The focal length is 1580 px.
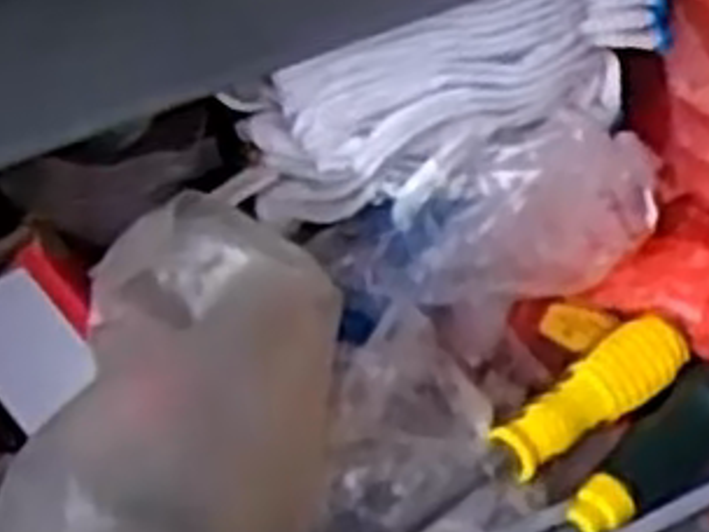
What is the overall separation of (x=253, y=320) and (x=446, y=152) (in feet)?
0.376

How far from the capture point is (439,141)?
2.222 ft

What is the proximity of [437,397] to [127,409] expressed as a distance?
0.152m

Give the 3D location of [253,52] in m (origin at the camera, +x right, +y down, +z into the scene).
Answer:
(-0.038, -0.080, 0.586)

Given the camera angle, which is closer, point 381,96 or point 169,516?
point 169,516

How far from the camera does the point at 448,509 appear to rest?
662mm

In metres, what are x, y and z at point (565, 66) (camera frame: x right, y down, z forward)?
(0.089, -0.085, 0.677)

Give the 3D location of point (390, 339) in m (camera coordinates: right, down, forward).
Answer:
(0.015, 0.031, 0.677)

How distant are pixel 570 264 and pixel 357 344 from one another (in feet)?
0.327

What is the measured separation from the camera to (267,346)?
1.989 feet

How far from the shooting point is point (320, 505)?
24.51 inches

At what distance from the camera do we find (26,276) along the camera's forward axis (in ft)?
2.137

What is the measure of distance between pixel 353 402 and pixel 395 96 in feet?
0.421

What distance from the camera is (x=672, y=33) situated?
2.312 feet

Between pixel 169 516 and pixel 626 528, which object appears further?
pixel 626 528

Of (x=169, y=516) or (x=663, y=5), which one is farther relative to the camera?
(x=663, y=5)

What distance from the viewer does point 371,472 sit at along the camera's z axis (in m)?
0.646

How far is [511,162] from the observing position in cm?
63.3

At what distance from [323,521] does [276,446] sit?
3.9 centimetres

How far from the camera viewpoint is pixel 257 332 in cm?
60.4

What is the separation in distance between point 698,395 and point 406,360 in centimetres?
12.8
